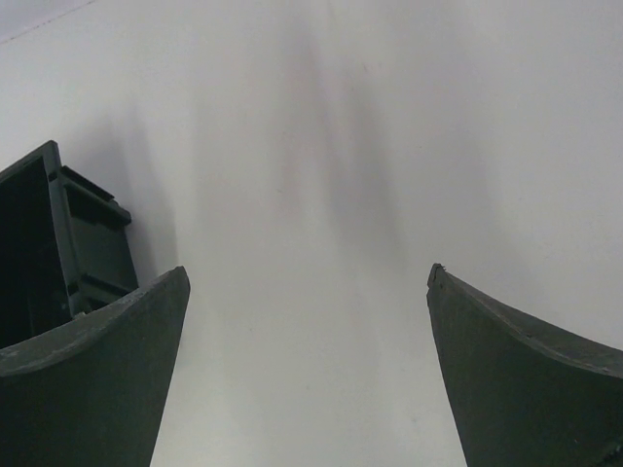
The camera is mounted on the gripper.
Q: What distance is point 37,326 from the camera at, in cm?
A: 31.8cm
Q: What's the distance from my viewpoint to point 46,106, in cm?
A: 42.5cm
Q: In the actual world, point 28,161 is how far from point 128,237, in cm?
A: 8.4cm
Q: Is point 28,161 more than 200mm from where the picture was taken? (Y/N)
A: Y
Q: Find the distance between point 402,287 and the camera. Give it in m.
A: 0.253m
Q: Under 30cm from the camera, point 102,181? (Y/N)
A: N
